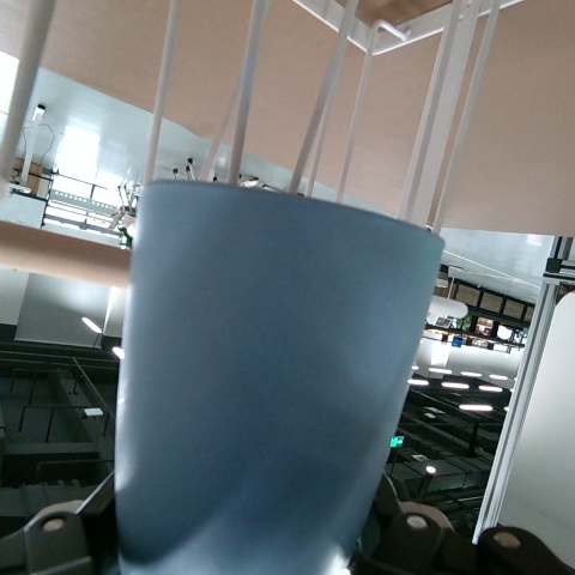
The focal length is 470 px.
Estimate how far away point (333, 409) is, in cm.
9.7
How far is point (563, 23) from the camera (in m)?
0.231
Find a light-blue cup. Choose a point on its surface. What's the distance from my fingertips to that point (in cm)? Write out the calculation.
Where the fingertips would meet: at (252, 468), depth ≈ 16.4 cm
Light-blue cup: at (276, 314), depth ≈ 8.9 cm
Ahead = object depth - fingertip depth = 8.9 - 16.4 = -7.5 cm
Right of the fingertips ≈ 0.9 cm
Down from the fingertips ≈ -5.8 cm
Total distance = √(ahead² + right² + down²) = √((-7.5)² + 0.9² + (-5.8)²) = 9.5 cm
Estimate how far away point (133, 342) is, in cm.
10.2
